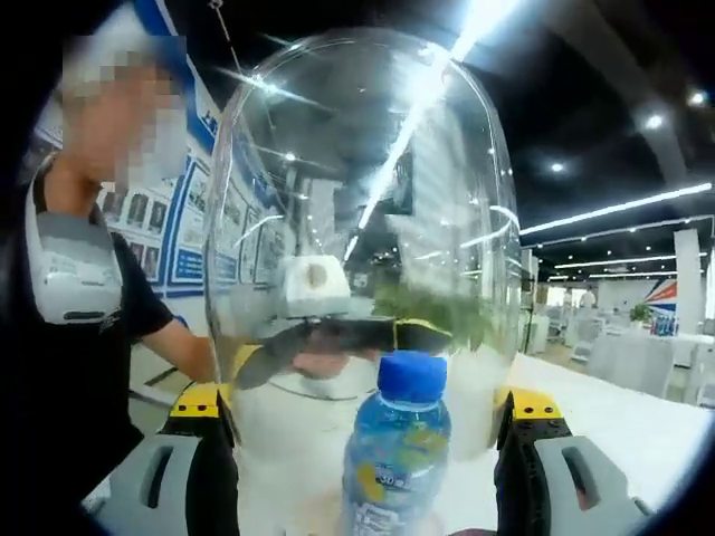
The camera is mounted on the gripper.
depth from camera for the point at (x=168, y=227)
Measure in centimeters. 140.2cm
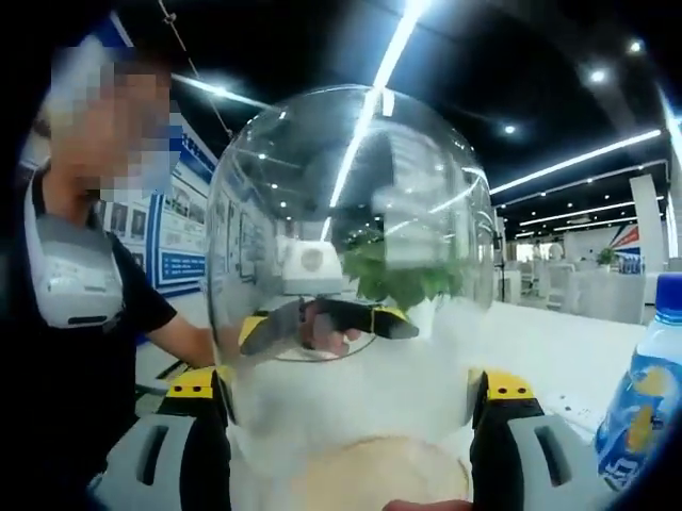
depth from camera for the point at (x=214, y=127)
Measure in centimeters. 221.1cm
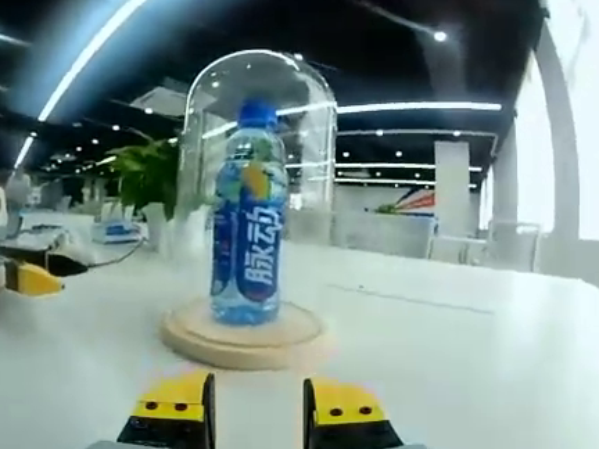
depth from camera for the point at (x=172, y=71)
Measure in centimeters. 311.2cm
